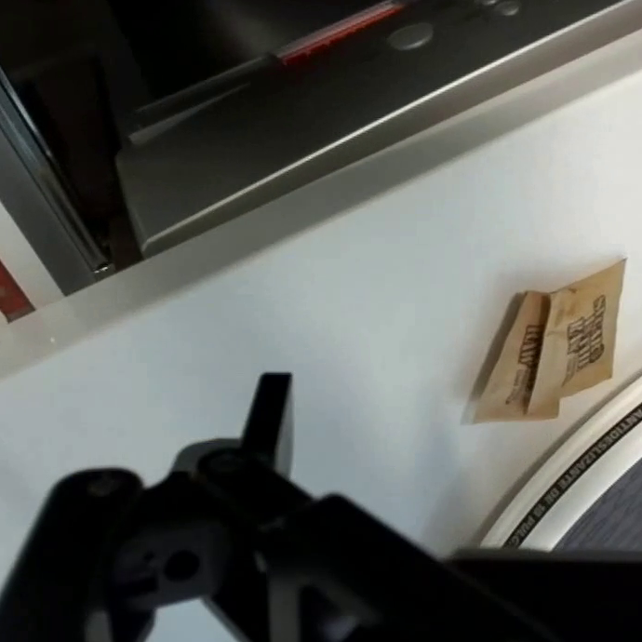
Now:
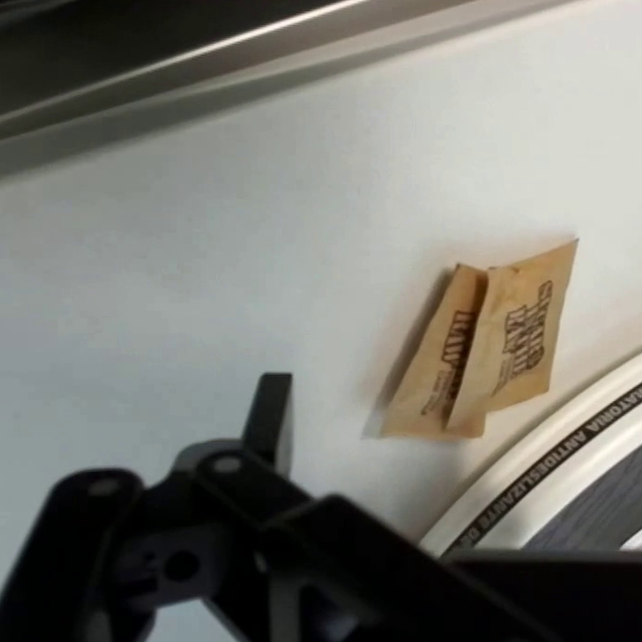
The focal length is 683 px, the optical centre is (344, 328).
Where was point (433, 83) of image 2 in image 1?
[496, 165]
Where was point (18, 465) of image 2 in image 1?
hidden
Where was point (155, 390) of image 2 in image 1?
[309, 400]
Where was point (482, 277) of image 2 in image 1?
[546, 299]
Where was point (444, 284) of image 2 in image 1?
[516, 305]
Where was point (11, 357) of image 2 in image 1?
[217, 386]
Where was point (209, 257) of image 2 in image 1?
[342, 306]
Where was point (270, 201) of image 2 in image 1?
[382, 264]
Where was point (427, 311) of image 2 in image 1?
[504, 326]
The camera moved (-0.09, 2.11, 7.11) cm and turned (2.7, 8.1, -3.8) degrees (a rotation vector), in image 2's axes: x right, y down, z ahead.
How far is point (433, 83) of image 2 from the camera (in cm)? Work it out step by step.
Same point in image 1: (496, 165)
Lens distortion: small
Without the rotation = (496, 165) rotated by (-2.7, -8.1, 3.8) degrees = (405, 209)
Parallax in y = 209 - 83 = 126 px
Pixels from centre = 209 - 328 = -119 px
Depth = (focal length * move down - pixels from centre * move ahead) / parallax = (683 * 2.11 - (-119) * 7.11) / 126 = (1441.13 - (-846.09)) / 126 = 2287.22 / 126 = 18.2 cm
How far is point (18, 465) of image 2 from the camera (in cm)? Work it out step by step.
Same point in image 1: hidden, so can't triangulate
Depth: about 18.0 cm
